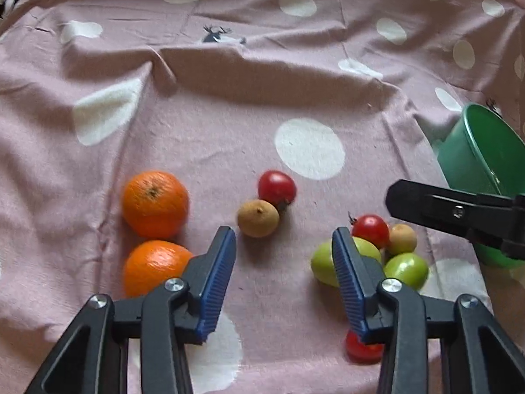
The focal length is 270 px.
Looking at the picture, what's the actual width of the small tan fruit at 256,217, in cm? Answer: 2.7cm wide.
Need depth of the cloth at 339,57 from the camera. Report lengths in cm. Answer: Estimated at 37.0cm.
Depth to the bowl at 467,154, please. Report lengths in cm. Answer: 20.6cm.
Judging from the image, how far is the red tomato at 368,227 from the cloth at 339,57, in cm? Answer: Best guess: 27.8cm.
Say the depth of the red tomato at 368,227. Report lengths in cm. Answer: That's 18.4cm.
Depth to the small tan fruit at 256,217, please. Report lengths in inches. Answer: It's 6.5in away.
